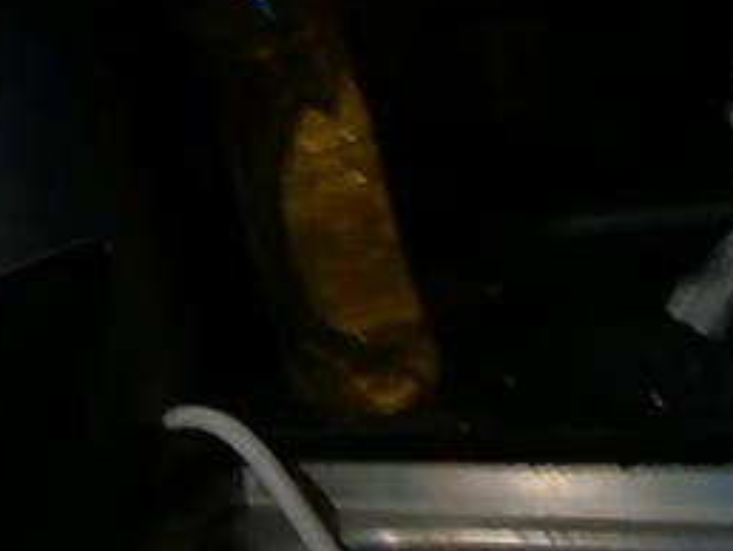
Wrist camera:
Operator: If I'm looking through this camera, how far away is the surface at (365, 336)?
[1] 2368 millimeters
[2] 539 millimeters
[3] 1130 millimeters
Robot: [2] 539 millimeters
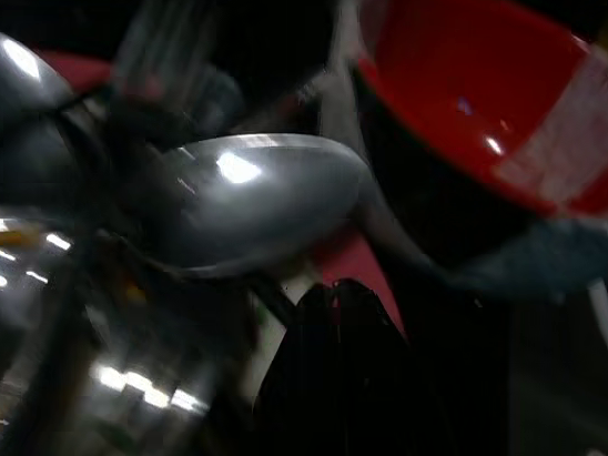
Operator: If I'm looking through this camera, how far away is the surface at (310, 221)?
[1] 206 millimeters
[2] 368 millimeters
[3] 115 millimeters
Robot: [3] 115 millimeters
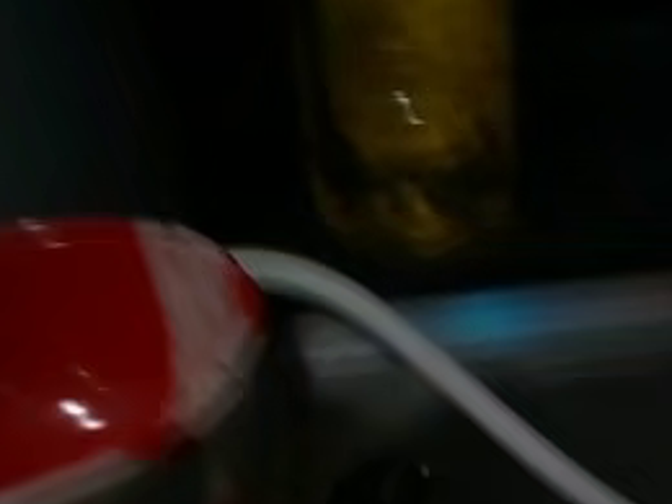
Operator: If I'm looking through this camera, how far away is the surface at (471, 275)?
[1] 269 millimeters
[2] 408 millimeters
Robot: [2] 408 millimeters
